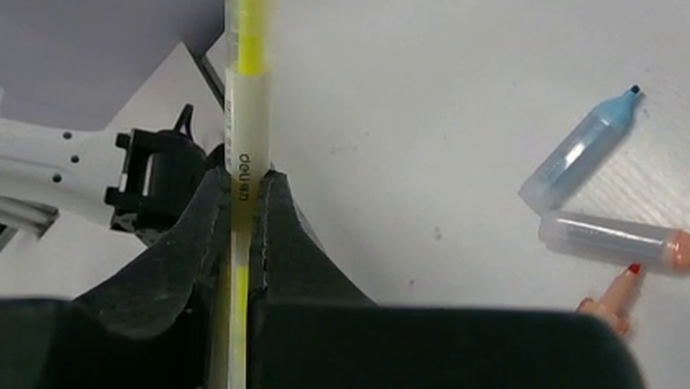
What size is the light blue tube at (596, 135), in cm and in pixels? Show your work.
True span ~ 10.4 cm
Edges: (530, 207), (640, 90)
Apparent span = sqrt((640 - 530)**2 + (207 - 90)**2) = 161 px
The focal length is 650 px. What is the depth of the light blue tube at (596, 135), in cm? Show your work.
Distance from the camera = focal length * true span / apparent span = 650 * 10.4 / 161 = 42.0 cm
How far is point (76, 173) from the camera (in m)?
0.481
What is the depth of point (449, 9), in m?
0.558
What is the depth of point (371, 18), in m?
0.617
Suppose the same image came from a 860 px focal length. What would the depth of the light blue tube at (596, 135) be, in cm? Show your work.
Distance from the camera = focal length * true span / apparent span = 860 * 10.4 / 161 = 55.6 cm
